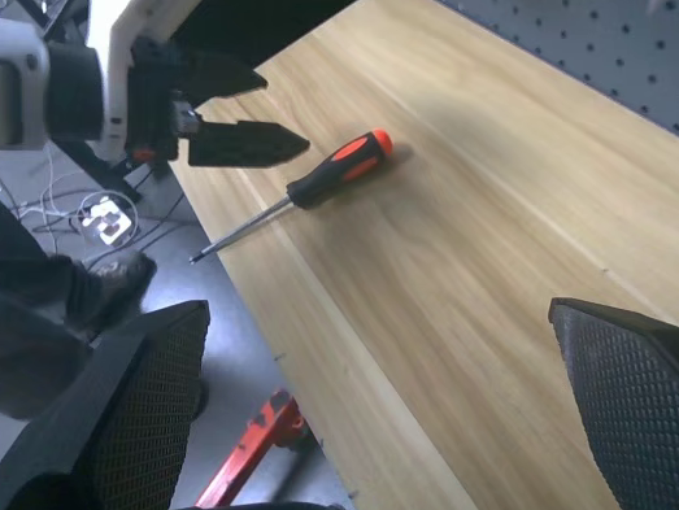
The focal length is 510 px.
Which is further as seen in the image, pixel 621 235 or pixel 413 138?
pixel 413 138

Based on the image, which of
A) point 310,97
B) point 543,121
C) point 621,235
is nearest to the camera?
point 621,235

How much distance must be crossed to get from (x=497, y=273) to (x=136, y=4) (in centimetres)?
24.4

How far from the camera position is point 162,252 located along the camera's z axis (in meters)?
1.260

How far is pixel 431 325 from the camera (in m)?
0.309

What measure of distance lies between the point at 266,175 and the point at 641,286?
0.921 ft

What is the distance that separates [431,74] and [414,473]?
12.28 inches

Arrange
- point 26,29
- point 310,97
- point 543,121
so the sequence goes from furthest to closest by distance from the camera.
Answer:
1. point 310,97
2. point 543,121
3. point 26,29

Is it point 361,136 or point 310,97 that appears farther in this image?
point 310,97

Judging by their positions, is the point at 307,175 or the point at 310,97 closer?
the point at 307,175

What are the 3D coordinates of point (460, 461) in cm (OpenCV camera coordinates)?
(6.3, 10.7, 26.4)

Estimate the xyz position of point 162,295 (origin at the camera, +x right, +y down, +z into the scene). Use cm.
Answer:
(-41.4, 9.5, 118.9)

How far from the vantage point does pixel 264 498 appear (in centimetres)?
88.8

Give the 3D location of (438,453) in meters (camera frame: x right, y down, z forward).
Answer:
(0.052, 0.105, 0.270)

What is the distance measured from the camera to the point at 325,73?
0.477m

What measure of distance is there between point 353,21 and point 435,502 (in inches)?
17.21

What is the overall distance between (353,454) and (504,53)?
0.326 m

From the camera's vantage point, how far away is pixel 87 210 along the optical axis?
1397 millimetres

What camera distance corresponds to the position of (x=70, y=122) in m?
0.257

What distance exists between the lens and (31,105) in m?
0.244

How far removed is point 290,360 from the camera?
327mm

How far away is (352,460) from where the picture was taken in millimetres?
281

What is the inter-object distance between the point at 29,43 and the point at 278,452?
2.700 feet
